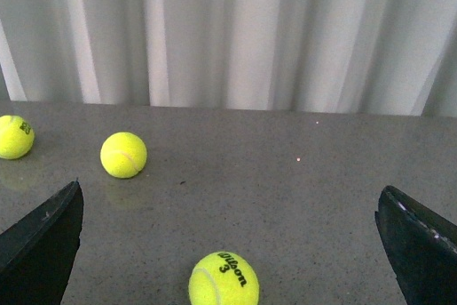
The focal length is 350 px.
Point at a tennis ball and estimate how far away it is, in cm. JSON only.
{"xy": [224, 281], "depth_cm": 31.8}
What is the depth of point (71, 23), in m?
0.641
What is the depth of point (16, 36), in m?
0.653
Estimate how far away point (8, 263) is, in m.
0.068
